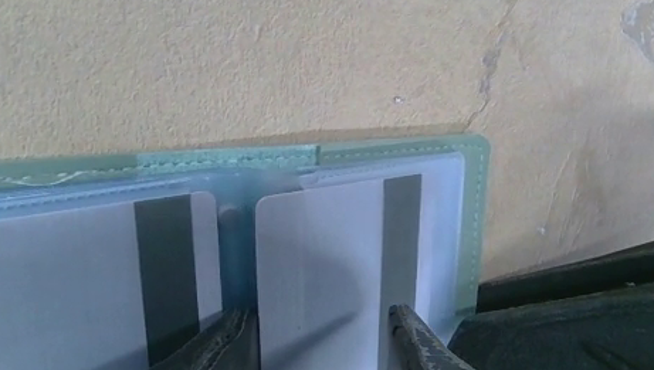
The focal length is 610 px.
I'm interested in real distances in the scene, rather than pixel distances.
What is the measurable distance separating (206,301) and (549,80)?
132 mm

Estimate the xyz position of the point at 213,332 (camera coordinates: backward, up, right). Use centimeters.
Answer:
(-11.8, -2.9, -2.2)

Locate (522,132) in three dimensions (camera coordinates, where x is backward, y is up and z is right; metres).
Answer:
(-0.196, 0.017, 0.064)

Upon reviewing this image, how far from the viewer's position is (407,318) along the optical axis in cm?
12.9

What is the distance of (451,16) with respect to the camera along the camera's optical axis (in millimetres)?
174

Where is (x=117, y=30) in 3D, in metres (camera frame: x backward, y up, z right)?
(-0.129, 0.032, -0.043)

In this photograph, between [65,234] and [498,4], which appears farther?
[498,4]

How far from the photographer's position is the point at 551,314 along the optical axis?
15.4 cm

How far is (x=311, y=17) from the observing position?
0.151m

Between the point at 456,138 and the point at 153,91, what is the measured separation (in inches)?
3.53

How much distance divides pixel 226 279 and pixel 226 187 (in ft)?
0.071

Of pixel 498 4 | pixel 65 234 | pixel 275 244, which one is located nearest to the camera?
pixel 65 234

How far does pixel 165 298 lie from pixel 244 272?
0.78 inches

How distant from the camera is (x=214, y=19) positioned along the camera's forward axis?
13.9 cm

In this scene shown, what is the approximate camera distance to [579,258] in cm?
22.4

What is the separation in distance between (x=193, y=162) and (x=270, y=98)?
0.024 metres

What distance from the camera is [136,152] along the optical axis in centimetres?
13.5

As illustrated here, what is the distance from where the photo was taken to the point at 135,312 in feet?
0.435

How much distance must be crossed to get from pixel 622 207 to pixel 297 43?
0.154 metres

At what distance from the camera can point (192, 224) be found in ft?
0.449

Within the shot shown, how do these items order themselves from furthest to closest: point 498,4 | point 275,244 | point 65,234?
point 498,4, point 275,244, point 65,234

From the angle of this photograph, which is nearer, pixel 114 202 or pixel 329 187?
pixel 114 202
